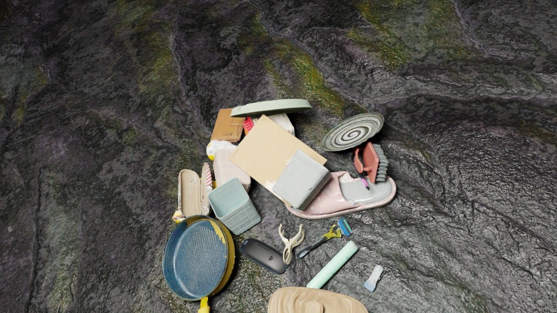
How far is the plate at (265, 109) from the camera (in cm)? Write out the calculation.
Edge pixels: (231, 111), (309, 103)
Actual size parallel to the image plane ≈ 22.1 cm
Size in the image = √((309 − 231)² + (111 − 103)²) = 78 px
Focal length ≈ 400 px
Distance = focal length × actual size / size in the image = 400 × 22.1 / 78 = 113.3 cm
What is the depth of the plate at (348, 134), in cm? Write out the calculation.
Edge pixels: (321, 147), (383, 116)
Actual size parallel to the image plane ≈ 18.1 cm
Size in the image = √((383 − 321)² + (147 − 116)²) = 69 px
Distance = focal length × actual size / size in the image = 400 × 18.1 / 69 = 104.9 cm
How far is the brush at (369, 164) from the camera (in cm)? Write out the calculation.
Edge pixels: (370, 142), (370, 182)
Actual size parallel to the image plane ≈ 10.0 cm
Size in the image = 182 − 142 = 40 px
Distance = focal length × actual size / size in the image = 400 × 10.0 / 40 = 100.0 cm
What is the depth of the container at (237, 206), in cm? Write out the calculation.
Edge pixels: (220, 185), (245, 231)
Actual size parallel to the image plane ≈ 13.0 cm
Size in the image = √((245 − 220)² + (231 − 185)²) = 52 px
Distance = focal length × actual size / size in the image = 400 × 13.0 / 52 = 100.0 cm
